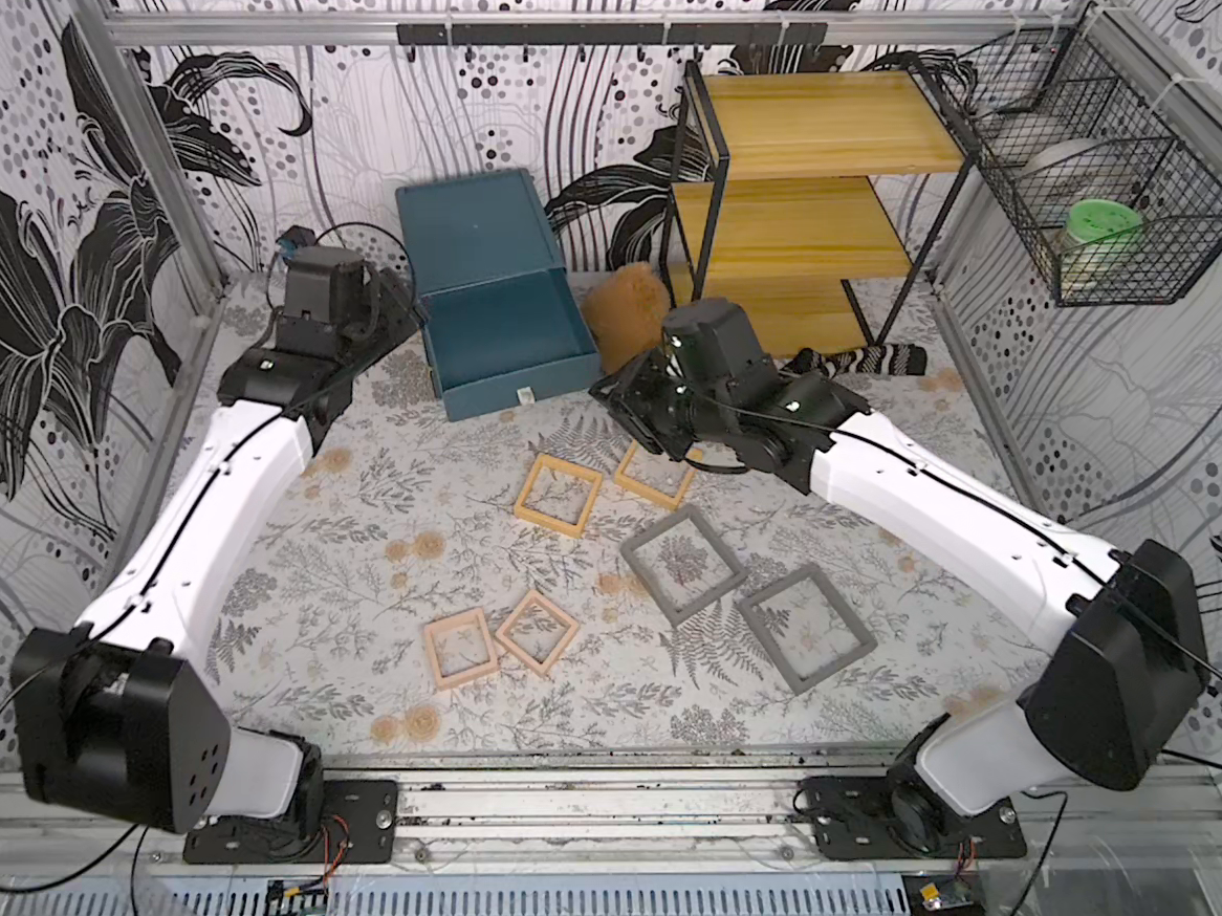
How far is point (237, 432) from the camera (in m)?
0.53
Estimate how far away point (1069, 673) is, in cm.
43.4
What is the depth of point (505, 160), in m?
1.12
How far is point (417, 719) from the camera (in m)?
0.82
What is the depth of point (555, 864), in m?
0.73
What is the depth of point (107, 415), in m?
0.99
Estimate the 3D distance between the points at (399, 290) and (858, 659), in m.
0.64
